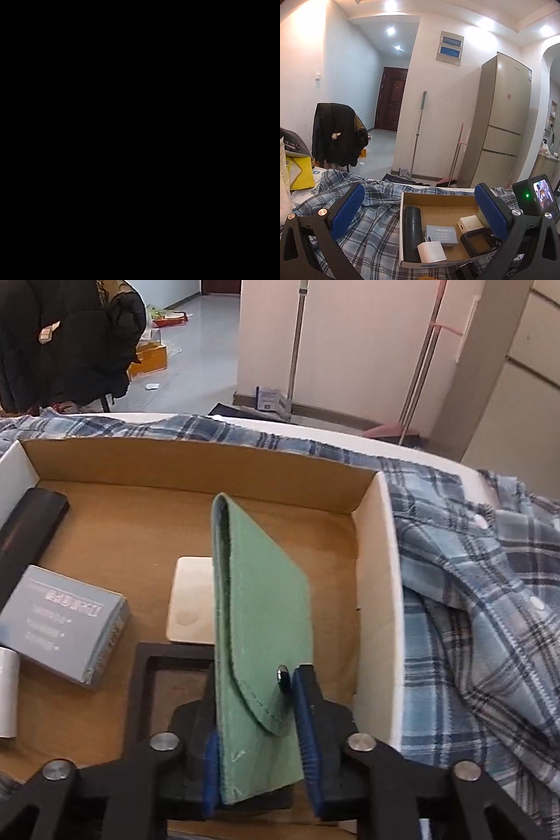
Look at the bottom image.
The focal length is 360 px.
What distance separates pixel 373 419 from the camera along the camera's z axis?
1534 millimetres

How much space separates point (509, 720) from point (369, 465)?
206 mm

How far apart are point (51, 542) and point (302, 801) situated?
0.661ft

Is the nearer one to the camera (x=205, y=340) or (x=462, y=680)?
(x=462, y=680)

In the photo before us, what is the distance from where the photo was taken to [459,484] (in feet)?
0.849

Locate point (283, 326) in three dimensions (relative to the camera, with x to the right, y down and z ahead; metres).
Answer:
(0.031, -0.992, 1.272)

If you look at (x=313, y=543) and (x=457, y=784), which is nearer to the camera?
(x=457, y=784)

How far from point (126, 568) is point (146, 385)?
1.993 metres

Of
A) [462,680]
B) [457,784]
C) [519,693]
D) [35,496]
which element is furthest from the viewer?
[35,496]

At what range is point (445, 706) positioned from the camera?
161 millimetres

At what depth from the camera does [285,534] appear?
0.208 metres

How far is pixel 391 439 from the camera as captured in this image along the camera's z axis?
4.547ft

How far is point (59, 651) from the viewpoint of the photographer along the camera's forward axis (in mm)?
135

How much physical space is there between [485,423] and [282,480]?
109.6 cm

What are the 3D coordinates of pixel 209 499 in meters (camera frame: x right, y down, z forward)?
(-0.044, -0.038, 0.217)

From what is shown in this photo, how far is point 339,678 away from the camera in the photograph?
0.538ft

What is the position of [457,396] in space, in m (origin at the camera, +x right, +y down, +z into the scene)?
(0.716, -0.660, 1.191)

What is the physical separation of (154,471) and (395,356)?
1.447 m

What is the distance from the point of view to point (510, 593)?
0.630 ft

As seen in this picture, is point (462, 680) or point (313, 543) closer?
point (462, 680)

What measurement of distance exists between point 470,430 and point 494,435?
85 mm

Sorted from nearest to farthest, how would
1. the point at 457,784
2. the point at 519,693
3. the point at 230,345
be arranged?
1. the point at 457,784
2. the point at 519,693
3. the point at 230,345

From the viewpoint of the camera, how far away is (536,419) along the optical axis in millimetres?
870
